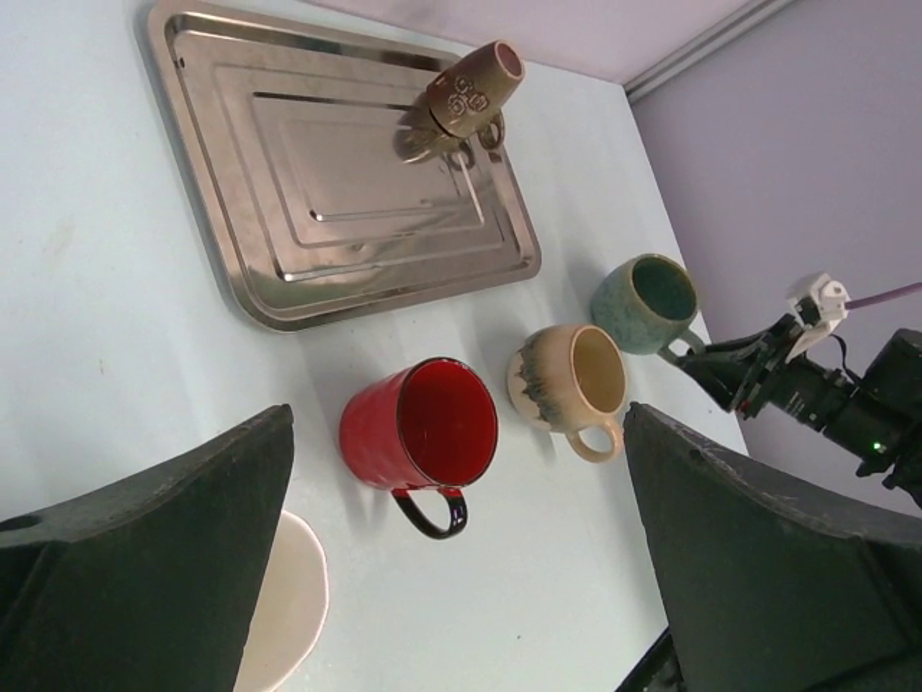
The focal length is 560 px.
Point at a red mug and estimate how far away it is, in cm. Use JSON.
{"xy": [418, 431], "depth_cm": 45.6}
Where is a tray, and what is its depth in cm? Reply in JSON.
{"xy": [332, 229], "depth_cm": 45.9}
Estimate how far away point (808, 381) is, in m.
0.526
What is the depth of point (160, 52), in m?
0.388
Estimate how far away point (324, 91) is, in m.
0.488
